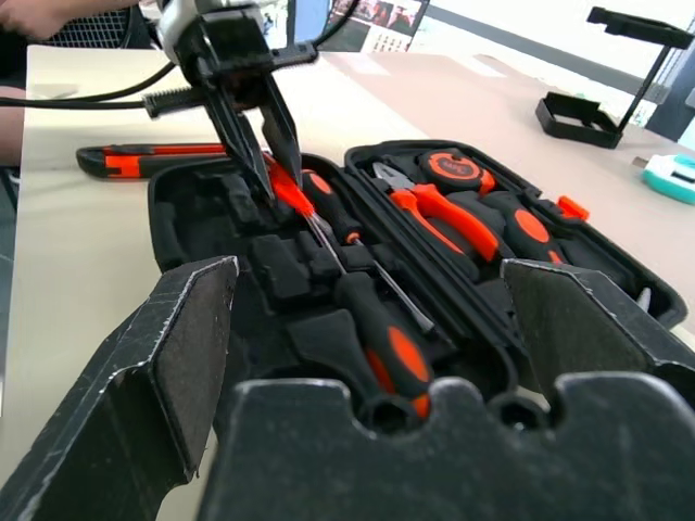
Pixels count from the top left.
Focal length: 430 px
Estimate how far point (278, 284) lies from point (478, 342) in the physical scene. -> 11.2 cm.
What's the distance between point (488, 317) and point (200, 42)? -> 23.0 cm.
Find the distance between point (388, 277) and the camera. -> 25.7 cm.
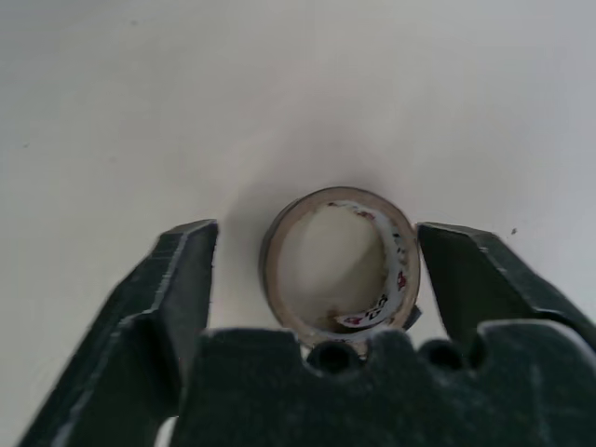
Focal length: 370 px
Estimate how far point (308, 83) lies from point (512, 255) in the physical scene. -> 8.3 cm.
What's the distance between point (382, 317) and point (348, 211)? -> 3.5 cm.
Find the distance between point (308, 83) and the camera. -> 12.2 cm.
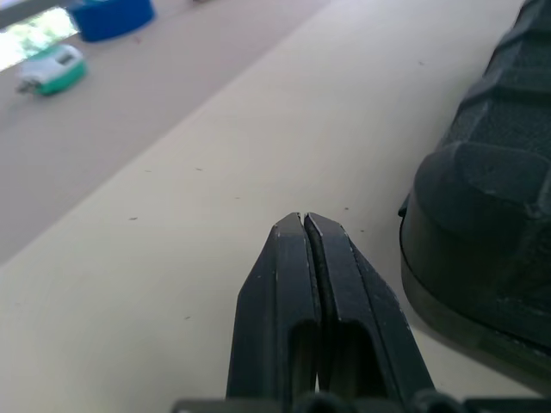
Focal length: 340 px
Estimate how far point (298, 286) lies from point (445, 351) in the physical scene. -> 7.9 cm.
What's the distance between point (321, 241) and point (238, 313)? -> 2.4 cm.
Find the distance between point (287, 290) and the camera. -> 6.4 cm.
